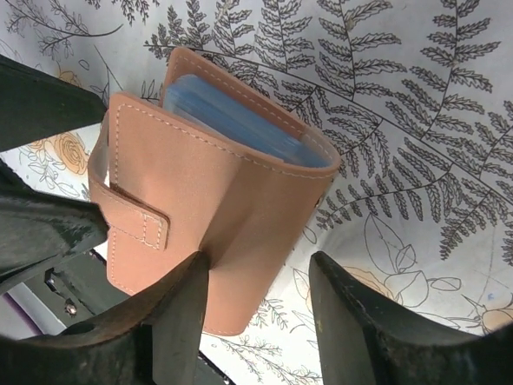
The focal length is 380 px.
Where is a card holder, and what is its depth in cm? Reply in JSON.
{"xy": [201, 195], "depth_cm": 12.3}
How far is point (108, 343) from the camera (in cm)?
5.7
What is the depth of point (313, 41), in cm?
11.9
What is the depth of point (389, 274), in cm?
14.2
